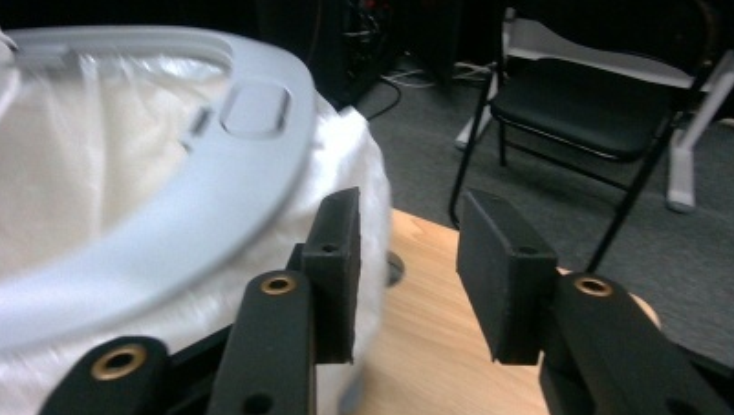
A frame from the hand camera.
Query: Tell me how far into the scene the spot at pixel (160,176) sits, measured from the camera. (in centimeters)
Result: 26.6 cm
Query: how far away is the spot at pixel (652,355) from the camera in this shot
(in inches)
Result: 2.1 in
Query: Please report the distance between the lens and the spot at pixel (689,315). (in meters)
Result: 1.023 m
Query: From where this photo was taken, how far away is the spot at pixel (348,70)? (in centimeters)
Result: 177.7 cm
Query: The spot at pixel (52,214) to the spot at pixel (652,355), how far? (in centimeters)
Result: 31.5 cm
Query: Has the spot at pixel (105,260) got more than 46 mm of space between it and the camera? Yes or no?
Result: yes
